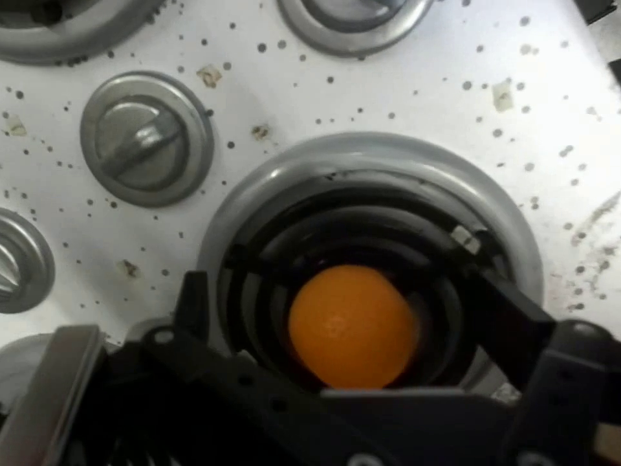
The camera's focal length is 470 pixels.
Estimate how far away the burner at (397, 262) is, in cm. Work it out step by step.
Real size ≈ 13.2 cm
Edge pixels: (200, 260), (539, 265)
Apparent size = √((539 - 200)² + (265 - 260)²) = 339 px
Depth = focal length × real size / apparent size = 470 × 13.2 / 339 = 18.3 cm
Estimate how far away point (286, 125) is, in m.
0.19
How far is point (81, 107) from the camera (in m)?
0.20
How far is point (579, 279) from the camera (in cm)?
18.8
